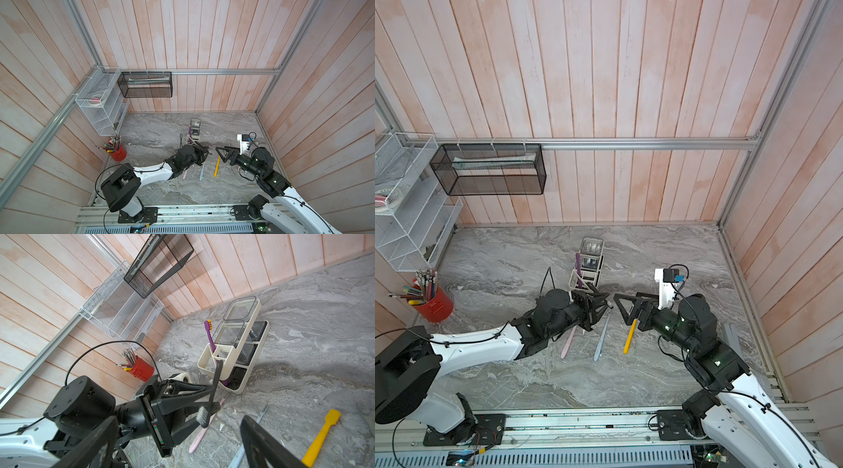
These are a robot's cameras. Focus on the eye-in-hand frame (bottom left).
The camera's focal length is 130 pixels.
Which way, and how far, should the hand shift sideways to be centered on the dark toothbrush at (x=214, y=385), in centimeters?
right: 4.9 cm
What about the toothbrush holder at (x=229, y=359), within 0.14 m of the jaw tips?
no
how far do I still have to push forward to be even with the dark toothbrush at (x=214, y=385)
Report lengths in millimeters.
approximately 88 mm
